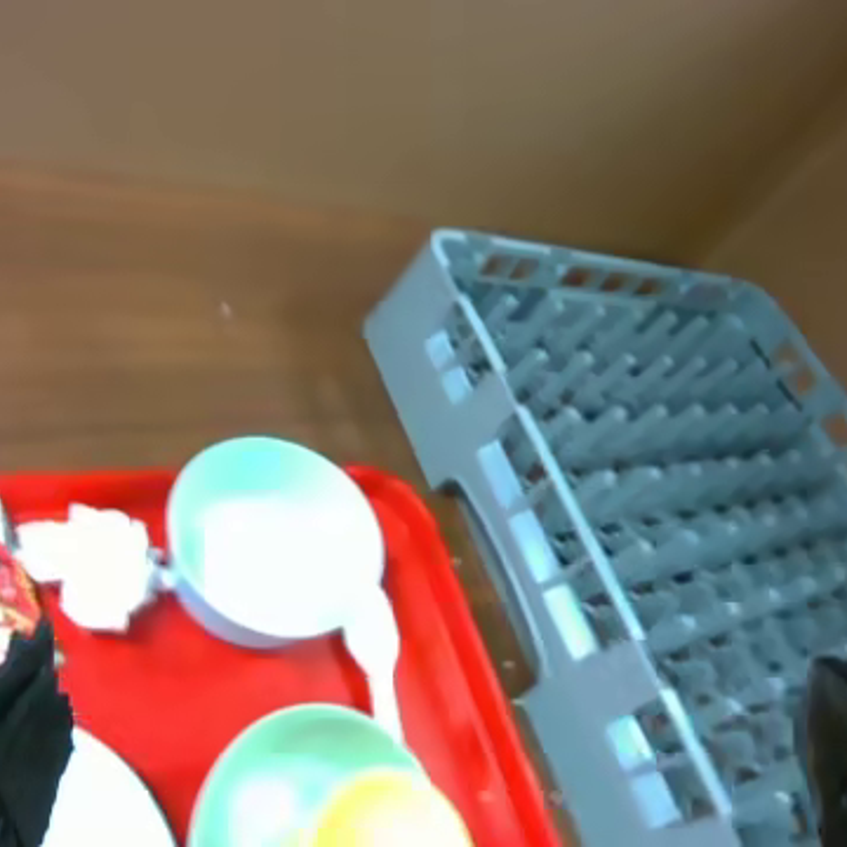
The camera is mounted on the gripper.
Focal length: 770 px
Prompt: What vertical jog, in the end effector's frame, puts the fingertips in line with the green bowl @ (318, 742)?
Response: 23 cm down.

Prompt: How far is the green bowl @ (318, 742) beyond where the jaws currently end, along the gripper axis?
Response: 19 cm.

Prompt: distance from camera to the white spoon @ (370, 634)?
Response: 44 cm.

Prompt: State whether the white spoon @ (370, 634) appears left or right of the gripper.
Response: Left.

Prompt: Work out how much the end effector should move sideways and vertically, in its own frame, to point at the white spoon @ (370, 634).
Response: 4 cm left / 23 cm down.

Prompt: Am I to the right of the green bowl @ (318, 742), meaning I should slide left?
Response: Yes.

